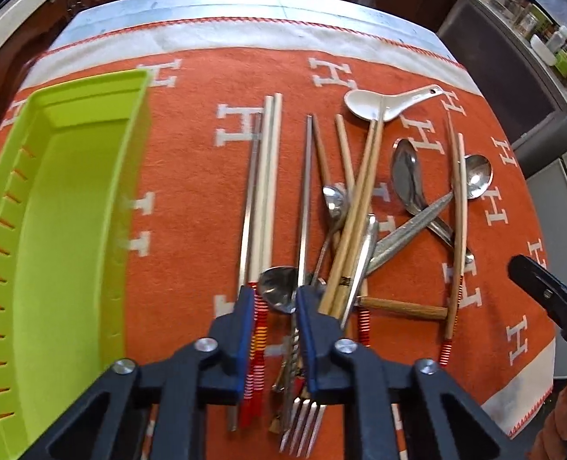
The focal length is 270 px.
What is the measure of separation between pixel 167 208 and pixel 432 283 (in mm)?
200

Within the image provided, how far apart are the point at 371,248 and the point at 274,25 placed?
27.6cm

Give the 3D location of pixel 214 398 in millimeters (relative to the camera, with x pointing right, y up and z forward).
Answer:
(-19, -49, 65)

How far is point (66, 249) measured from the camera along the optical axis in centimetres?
14.0

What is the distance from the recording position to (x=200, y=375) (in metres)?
0.068

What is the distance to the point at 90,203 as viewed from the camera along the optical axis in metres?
0.153

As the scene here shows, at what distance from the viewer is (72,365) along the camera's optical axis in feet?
0.385

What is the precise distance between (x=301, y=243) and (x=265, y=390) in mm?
95

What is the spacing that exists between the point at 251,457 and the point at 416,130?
306 mm

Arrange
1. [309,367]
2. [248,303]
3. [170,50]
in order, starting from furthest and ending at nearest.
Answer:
[170,50] → [248,303] → [309,367]

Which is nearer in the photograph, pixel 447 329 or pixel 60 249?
pixel 60 249

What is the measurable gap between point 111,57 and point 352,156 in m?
0.270

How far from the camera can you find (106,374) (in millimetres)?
59

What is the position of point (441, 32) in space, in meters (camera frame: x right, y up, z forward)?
(0.619, 0.751, 0.689)

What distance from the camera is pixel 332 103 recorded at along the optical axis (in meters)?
0.221

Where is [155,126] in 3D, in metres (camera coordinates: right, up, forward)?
(-0.100, 0.082, 0.183)

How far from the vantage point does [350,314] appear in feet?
0.506

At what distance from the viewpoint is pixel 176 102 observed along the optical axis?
0.193 meters

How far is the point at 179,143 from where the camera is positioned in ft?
0.595

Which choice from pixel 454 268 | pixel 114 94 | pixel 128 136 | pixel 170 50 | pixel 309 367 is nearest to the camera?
pixel 309 367

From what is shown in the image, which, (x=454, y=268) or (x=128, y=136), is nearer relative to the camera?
(x=128, y=136)

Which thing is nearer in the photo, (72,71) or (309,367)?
(309,367)

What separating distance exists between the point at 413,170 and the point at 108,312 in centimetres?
22.1
